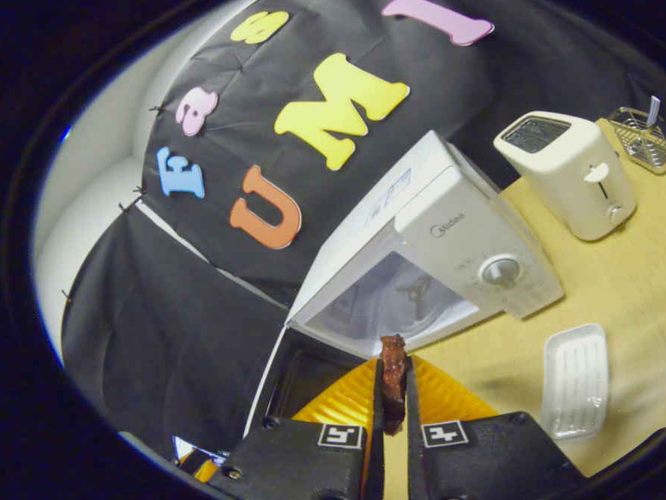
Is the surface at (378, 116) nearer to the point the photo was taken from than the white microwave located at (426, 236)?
No.
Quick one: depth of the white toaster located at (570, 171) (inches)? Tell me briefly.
6.3 inches.
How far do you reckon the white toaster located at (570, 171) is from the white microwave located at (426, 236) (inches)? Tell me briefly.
Around 8.5 inches, point to point.
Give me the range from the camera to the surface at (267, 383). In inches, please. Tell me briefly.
Around 12.8 inches.
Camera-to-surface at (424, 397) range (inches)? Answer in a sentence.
It's roughly 3.1 inches from the lens.
